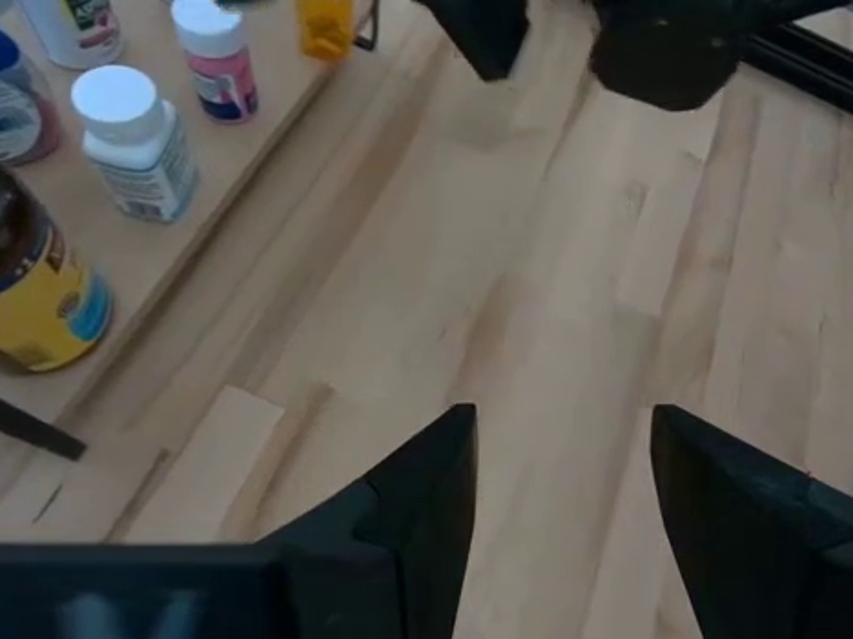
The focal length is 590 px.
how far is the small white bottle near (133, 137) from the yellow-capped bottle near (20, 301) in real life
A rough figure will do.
Roughly 105 millimetres
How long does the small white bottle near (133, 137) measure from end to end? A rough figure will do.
Roughly 89 millimetres
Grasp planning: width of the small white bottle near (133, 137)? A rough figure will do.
Roughly 51 millimetres
